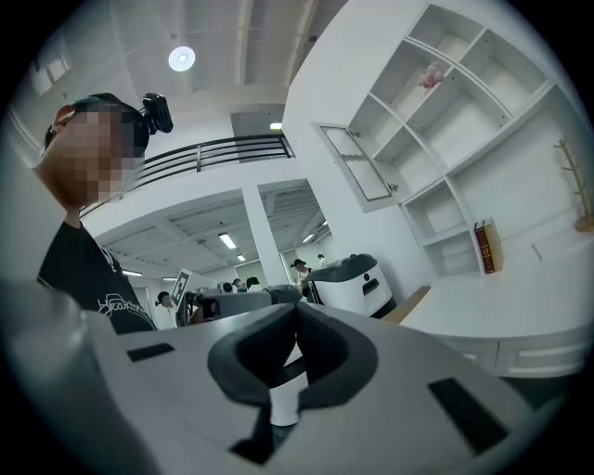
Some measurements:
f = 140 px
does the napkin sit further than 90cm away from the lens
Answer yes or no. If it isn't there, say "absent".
absent
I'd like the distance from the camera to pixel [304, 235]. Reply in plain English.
The distance from the camera to pixel [304, 235] comes out to 524.5cm.
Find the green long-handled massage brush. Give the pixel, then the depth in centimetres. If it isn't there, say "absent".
absent
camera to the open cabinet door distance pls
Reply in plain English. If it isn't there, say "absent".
The photo places the open cabinet door at a depth of 67.3cm.
